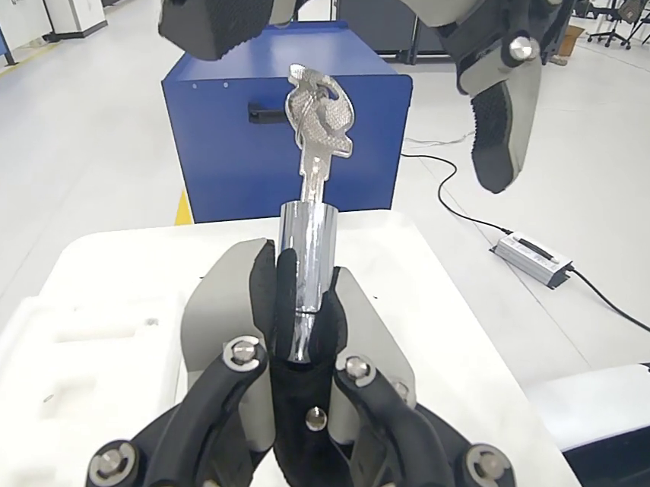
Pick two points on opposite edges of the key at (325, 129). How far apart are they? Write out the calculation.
Real size ≈ 2.1 cm
Edges: (295, 135), (351, 125)
Size in pixels = √((351 - 295)² + (135 - 125)²) = 57 px
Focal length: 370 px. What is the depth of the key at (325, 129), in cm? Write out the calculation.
Distance from the camera = focal length × real size / size in pixels = 370 × 2.1 / 57 = 13.6 cm
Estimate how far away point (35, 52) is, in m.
4.684
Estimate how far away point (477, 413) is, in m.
0.379
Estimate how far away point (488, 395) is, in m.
0.395
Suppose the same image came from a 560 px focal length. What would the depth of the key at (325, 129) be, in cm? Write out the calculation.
Distance from the camera = focal length × real size / size in pixels = 560 × 2.1 / 57 = 20.6 cm
